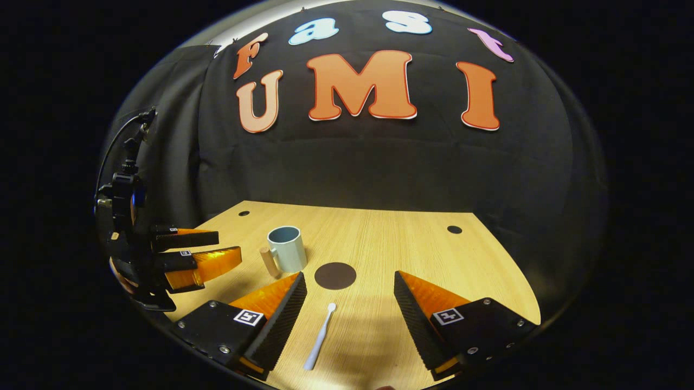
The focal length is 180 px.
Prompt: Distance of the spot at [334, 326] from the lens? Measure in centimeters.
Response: 20.1 cm

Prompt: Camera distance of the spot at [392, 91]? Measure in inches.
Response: 16.8 in

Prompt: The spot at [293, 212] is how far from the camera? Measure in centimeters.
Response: 64.2 cm

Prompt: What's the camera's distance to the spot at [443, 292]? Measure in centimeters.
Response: 9.4 cm

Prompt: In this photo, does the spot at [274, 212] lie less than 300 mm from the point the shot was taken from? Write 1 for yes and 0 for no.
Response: 0

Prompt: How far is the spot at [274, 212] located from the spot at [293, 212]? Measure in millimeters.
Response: 79 mm

